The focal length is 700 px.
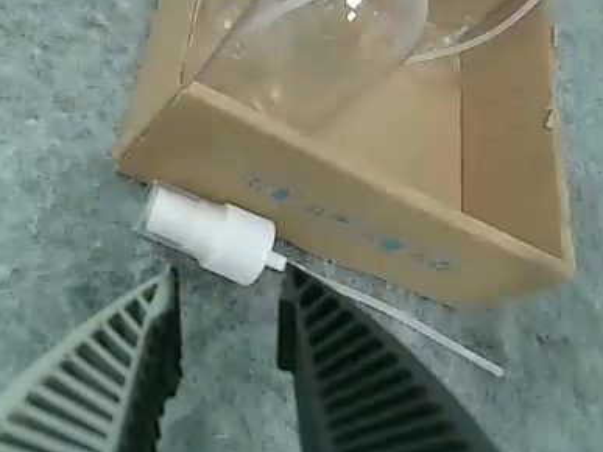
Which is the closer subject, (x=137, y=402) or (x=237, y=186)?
(x=137, y=402)

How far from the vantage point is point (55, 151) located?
0.700ft

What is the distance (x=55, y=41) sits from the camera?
0.23 metres

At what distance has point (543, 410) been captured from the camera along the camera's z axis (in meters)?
0.28

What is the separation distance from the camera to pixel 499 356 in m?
0.28

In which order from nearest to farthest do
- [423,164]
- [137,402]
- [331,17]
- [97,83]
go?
1. [137,402]
2. [331,17]
3. [97,83]
4. [423,164]

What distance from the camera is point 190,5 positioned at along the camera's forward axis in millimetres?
208

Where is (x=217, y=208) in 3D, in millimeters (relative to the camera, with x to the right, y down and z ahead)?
(-26, -5, 215)

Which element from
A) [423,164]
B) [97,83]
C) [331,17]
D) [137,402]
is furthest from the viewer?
[423,164]

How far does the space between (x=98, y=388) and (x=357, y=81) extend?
0.13m

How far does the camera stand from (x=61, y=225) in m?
0.20

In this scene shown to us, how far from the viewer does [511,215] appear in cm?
29.8

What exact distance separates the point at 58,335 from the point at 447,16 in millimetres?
241

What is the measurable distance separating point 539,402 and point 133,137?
0.627 ft

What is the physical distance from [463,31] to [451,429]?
0.29m

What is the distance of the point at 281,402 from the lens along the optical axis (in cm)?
22.0

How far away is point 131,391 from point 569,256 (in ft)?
0.68

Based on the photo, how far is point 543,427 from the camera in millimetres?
282

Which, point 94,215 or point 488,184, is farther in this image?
point 488,184

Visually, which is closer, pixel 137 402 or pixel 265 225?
pixel 137 402

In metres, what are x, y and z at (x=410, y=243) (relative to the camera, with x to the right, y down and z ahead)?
(0.034, 0.006, 0.221)

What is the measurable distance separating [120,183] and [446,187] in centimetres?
15.6

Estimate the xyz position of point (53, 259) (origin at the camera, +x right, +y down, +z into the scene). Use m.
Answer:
(-0.071, 0.010, 0.199)
